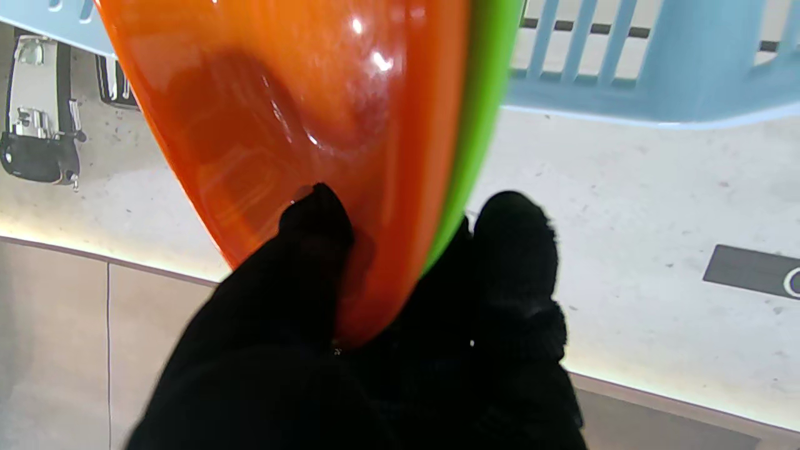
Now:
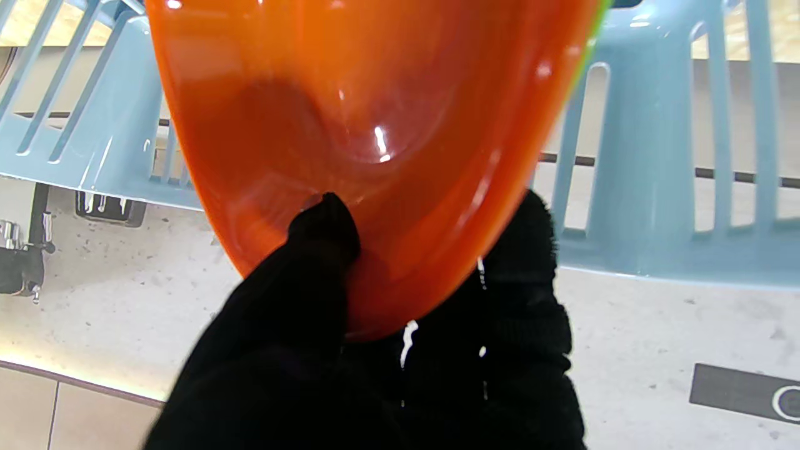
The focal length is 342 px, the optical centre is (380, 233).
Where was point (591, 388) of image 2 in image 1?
[607, 267]
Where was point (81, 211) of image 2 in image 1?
[106, 98]
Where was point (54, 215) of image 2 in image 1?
[79, 103]
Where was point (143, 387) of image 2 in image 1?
[188, 267]
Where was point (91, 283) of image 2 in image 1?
[126, 171]
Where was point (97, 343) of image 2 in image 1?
[139, 229]
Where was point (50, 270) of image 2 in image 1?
[85, 159]
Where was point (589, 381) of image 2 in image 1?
[606, 261]
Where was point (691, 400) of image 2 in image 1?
[705, 278]
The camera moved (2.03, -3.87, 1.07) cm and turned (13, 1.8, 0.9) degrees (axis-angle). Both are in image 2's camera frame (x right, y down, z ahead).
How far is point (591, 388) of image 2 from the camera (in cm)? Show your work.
In image 1: (607, 267)
Lens distortion: small
Without the rotation = (607, 267) rotated by (-13, -1.8, -0.9) degrees = (603, 343)
Shift in y = 343 - 388 = -45 px
Pixels from centre = 343 - 233 = 110 px
Depth = (focal length * move down - pixels from centre * move ahead) / shift = (342 * (-3.87) - 110 * 1.07) / (-45) = (-1323.54 - 117.7) / (-45) = -1441.24 / (-45) = 32.0 cm
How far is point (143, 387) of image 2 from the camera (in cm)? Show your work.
In image 1: (188, 267)
Lens distortion: small
Without the rotation = (188, 267) rotated by (-13, -1.8, -0.9) degrees = (164, 353)
Shift in y = 353 - 387 = -34 px
Pixels from centre = 353 - 233 = 120 px
Depth = (focal length * move down - pixels from centre * move ahead) / shift = (342 * (-3.87) - 120 * 1.07) / (-34) = (-1323.54 - 128.4) / (-34) = -1451.94 / (-34) = 42.7 cm
